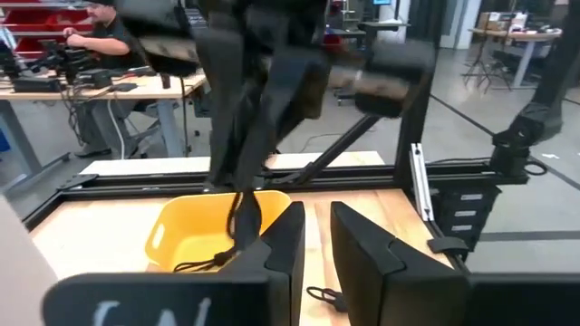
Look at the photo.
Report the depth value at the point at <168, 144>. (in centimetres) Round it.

The depth is 211 centimetres.

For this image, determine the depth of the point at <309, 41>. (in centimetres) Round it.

About 16 centimetres from the camera.

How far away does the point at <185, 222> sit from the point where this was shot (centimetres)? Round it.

It's roughly 50 centimetres from the lens.

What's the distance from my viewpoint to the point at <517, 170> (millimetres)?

632 millimetres, roughly.

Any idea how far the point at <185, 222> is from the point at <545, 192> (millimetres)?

Just about 2608 millimetres.

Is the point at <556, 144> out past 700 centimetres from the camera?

no

